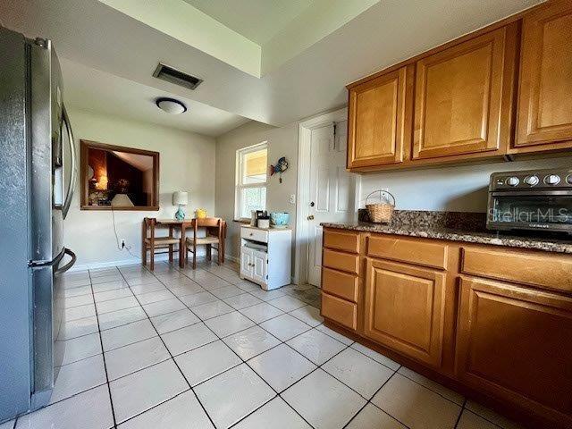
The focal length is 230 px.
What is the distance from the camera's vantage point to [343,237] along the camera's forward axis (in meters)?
1.81

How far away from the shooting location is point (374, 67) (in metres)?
1.79

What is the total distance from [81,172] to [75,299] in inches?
78.0

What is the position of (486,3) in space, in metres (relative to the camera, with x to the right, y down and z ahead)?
(1.05, -1.11, 1.22)

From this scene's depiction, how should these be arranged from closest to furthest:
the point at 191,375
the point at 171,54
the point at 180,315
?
1. the point at 191,375
2. the point at 171,54
3. the point at 180,315

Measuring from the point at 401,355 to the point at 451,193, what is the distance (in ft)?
4.00

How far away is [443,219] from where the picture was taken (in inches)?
70.2

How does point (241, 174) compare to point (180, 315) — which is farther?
point (241, 174)

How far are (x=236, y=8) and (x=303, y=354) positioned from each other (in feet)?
8.04

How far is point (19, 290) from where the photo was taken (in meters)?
1.04

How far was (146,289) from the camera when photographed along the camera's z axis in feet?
8.99

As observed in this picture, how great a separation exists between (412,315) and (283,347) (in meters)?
0.90

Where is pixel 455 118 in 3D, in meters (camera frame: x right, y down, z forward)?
(1.08, -0.61, 1.48)

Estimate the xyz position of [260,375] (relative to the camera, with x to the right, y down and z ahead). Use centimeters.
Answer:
(-15, 97, 140)

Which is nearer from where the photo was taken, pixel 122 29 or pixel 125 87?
pixel 122 29

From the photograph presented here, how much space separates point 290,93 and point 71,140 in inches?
69.7

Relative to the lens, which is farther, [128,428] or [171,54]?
[171,54]

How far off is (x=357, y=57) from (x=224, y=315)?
2371 millimetres

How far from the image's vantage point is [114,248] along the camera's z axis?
12.1 ft

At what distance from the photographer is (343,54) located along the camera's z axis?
5.46 ft

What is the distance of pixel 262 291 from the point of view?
2.77 meters

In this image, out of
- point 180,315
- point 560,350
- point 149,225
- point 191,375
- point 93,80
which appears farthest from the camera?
point 149,225

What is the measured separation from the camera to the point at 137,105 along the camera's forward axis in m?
3.20
